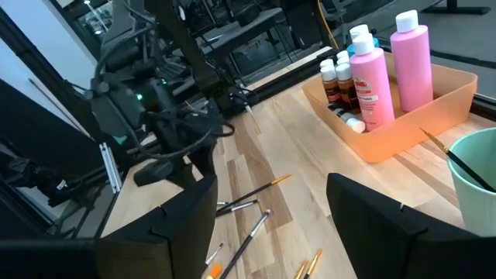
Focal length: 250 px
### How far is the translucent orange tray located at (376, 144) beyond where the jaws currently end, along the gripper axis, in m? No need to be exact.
0.24 m

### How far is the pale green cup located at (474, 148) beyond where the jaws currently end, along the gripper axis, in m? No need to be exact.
0.12 m

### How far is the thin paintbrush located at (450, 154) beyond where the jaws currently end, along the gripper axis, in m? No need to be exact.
0.10 m

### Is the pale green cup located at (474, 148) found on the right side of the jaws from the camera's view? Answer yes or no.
yes

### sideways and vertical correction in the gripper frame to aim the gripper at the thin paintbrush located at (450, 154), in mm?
right by 161 mm; down by 33 mm

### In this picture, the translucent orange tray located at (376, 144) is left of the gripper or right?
right

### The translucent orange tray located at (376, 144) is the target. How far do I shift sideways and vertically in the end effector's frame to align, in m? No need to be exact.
right by 0.17 m; down by 0.08 m

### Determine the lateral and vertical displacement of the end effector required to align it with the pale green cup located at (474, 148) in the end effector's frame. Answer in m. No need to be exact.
right by 0.19 m; down by 0.03 m

